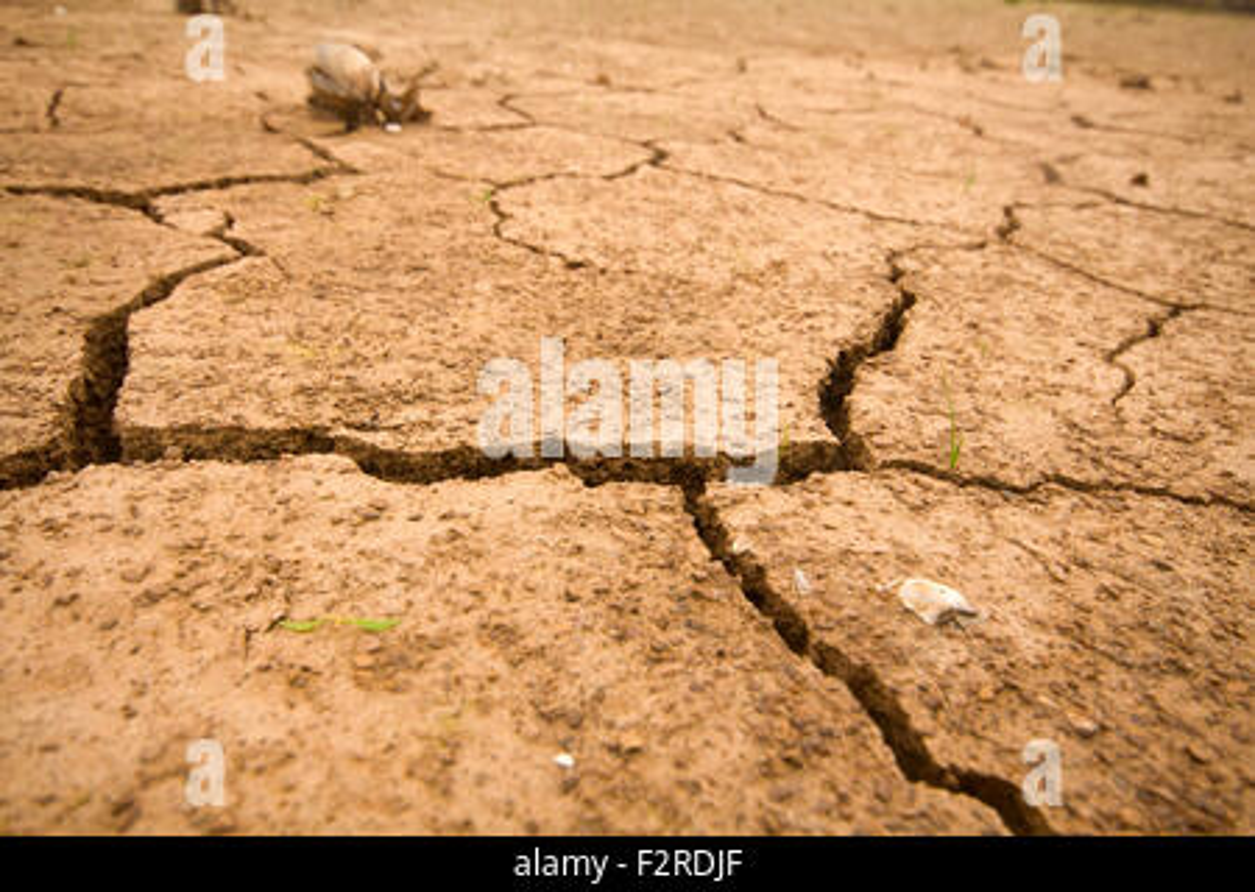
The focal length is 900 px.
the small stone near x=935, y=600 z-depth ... 383 mm
